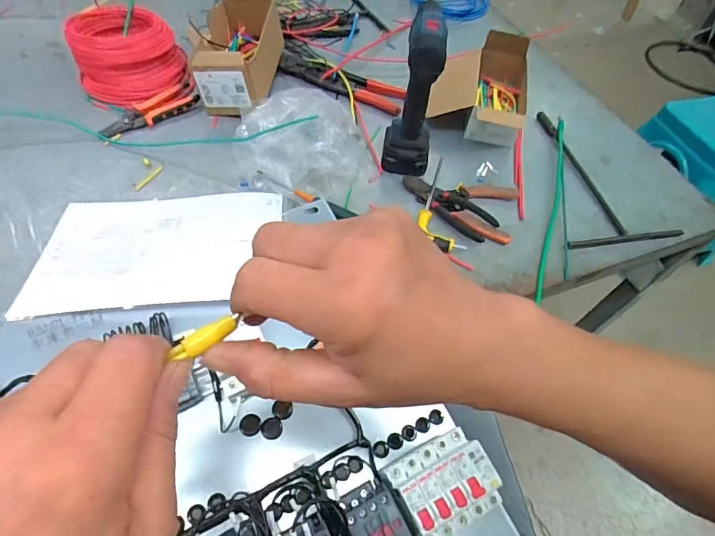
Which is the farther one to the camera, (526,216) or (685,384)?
(526,216)

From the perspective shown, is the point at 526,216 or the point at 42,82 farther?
the point at 42,82

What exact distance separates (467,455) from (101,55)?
83.8 centimetres

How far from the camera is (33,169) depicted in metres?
0.638

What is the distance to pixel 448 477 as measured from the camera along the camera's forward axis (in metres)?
0.409

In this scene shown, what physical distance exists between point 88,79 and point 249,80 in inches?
11.63

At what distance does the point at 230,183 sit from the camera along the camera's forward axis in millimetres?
673

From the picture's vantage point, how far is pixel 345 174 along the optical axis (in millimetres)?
677

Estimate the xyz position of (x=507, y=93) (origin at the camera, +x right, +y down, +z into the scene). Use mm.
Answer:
(273, -318, 814)

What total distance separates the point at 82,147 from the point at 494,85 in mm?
698

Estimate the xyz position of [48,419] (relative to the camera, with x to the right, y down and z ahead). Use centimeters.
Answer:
(-10.2, 5.0, 14.8)

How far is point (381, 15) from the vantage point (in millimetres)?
1003

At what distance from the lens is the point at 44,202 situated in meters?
0.612

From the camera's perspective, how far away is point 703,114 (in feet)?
4.043

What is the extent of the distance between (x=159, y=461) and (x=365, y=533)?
254 millimetres

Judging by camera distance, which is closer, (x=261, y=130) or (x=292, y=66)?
(x=261, y=130)

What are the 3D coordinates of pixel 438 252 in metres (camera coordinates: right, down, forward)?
(0.038, -0.007, 0.213)

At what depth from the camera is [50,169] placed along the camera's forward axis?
640 mm

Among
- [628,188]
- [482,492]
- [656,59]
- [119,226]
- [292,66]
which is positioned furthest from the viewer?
[656,59]

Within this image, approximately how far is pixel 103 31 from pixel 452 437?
0.855m

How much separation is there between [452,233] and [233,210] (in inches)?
12.17

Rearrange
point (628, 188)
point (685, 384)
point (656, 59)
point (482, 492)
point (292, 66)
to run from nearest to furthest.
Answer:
point (685, 384), point (482, 492), point (628, 188), point (292, 66), point (656, 59)

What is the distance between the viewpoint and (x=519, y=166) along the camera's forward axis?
734 mm
